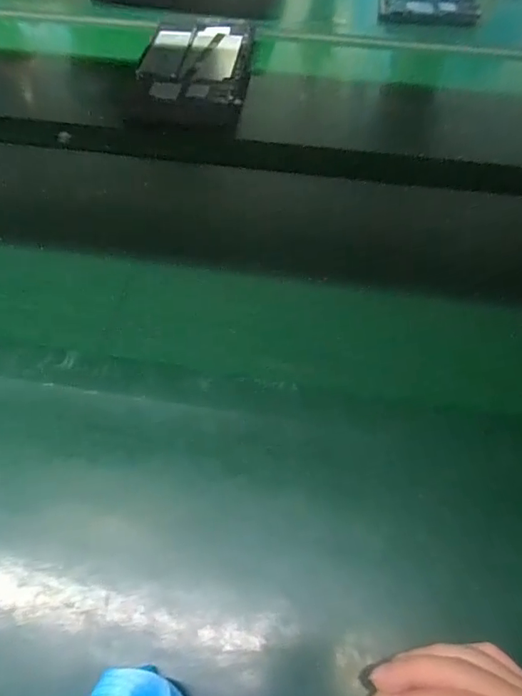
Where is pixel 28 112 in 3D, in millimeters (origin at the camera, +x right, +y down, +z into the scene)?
(-535, -542, 1109)

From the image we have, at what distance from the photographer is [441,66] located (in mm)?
1176

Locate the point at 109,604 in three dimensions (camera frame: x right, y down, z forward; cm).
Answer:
(-10.3, 17.5, 32.9)

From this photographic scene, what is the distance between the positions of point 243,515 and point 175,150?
548mm

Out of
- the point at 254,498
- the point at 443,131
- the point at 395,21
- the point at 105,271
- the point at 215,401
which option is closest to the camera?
the point at 254,498

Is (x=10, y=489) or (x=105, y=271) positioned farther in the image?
(x=105, y=271)

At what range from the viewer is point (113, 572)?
0.339 m

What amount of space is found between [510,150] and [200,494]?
40.88 inches

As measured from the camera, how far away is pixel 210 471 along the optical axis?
377 millimetres

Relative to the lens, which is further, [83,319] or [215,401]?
[83,319]

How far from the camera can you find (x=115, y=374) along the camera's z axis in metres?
0.427

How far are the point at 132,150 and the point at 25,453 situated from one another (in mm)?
486

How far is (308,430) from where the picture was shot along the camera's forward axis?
0.387m

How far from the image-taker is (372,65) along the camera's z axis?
1273 mm

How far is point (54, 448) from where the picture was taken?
15.31 inches

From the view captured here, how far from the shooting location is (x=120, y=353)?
44.0cm

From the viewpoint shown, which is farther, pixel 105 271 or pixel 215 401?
pixel 105 271

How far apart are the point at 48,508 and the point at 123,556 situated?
0.070 m

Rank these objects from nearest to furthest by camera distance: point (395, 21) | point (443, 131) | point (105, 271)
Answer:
1. point (105, 271)
2. point (395, 21)
3. point (443, 131)

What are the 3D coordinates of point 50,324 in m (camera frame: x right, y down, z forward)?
(-0.200, -0.022, 0.460)

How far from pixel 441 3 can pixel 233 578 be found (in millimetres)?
907

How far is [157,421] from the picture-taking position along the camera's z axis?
15.79 inches

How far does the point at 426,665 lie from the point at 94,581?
220 millimetres
